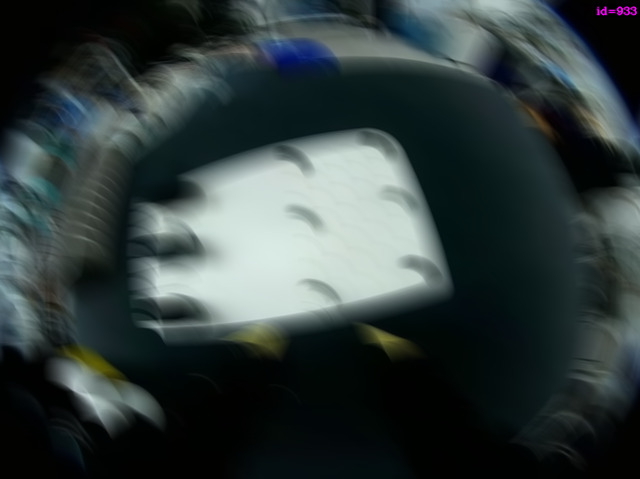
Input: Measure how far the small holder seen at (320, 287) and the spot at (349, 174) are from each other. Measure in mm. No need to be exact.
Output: 103 millimeters.
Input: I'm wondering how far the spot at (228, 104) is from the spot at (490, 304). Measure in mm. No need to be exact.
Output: 413 millimeters.
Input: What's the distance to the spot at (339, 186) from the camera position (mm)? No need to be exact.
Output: 178 millimeters.
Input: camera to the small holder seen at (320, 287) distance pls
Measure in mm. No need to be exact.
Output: 150 millimeters.
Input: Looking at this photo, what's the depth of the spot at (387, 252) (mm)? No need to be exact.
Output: 164 millimeters.
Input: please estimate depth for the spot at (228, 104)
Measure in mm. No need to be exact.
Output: 232 millimeters.
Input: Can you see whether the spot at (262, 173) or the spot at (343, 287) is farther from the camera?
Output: The spot at (262, 173).
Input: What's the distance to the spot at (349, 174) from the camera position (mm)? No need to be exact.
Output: 180 millimeters.
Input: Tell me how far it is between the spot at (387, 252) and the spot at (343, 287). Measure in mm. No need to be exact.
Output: 45 millimeters.
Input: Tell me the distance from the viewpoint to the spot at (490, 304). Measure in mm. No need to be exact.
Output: 154 millimeters.
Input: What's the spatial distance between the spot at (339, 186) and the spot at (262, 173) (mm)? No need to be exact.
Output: 75 millimeters.
